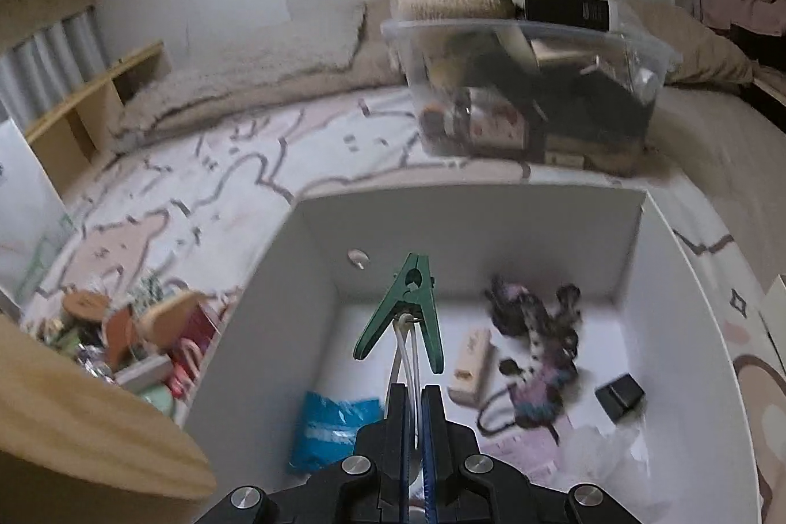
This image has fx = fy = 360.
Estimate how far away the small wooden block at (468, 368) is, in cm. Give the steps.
Actual size ≈ 5.9 cm
Opposite edges: (460, 404), (479, 328)
Apparent size = √((479 − 460)² + (404 − 328)²) = 78 px
Distance = focal length × actual size / apparent size = 360 × 5.9 / 78 = 27.2 cm
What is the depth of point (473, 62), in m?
0.367
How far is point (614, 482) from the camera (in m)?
0.172
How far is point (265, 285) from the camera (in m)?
0.217
